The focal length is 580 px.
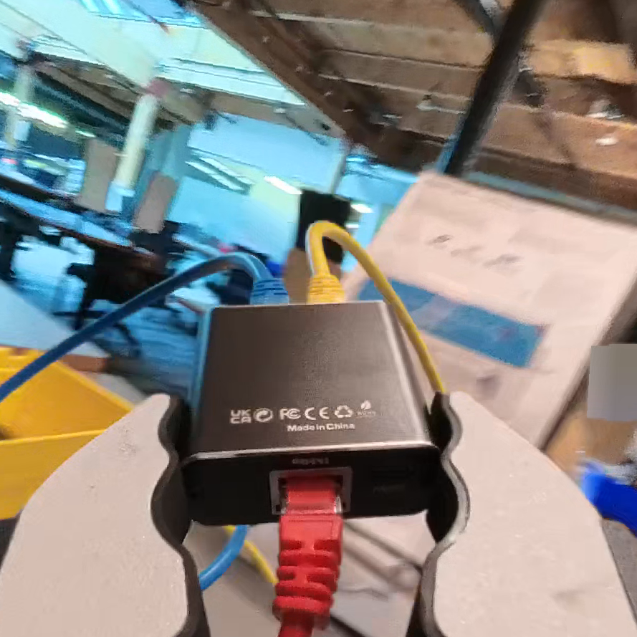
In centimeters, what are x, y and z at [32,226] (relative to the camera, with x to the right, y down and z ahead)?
(-168.9, -47.8, 356.9)

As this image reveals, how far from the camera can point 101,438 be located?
0.106 metres

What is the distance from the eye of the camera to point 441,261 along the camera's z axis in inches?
27.21

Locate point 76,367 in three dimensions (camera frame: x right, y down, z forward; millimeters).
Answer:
(-439, 102, 1042)

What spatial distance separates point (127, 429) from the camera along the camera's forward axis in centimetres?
10.9

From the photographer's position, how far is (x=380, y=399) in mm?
119

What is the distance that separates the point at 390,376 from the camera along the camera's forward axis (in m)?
0.126

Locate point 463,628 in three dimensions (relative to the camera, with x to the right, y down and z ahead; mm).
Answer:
(18, 39, 66)

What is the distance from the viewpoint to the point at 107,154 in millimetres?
3155

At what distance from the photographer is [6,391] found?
0.976ft

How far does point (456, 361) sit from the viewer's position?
60.2 cm

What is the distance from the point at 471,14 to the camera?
514.4 cm
